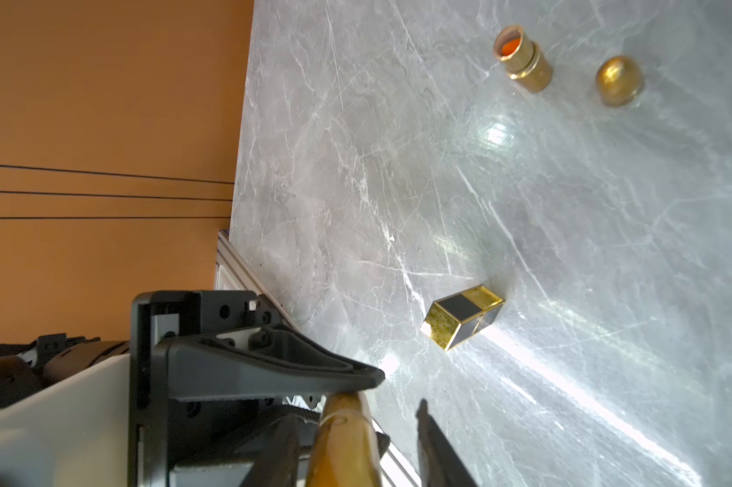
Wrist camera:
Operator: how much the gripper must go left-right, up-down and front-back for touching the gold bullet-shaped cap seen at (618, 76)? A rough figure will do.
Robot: right: 131mm, up: 98mm and forward: 114mm
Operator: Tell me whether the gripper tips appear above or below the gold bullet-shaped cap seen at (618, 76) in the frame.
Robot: below
